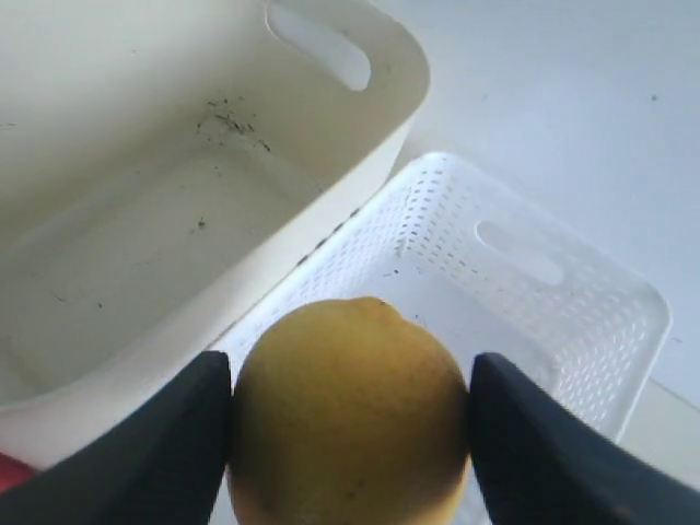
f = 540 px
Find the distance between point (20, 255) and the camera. 12.3 in
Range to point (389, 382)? 4.2 in
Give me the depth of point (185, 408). 3.6 in
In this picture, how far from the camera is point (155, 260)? 12.8 in
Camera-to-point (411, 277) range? 13.6 in
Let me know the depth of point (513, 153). 11.1 in
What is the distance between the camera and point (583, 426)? 3.4 in
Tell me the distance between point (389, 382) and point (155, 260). 9.9 in
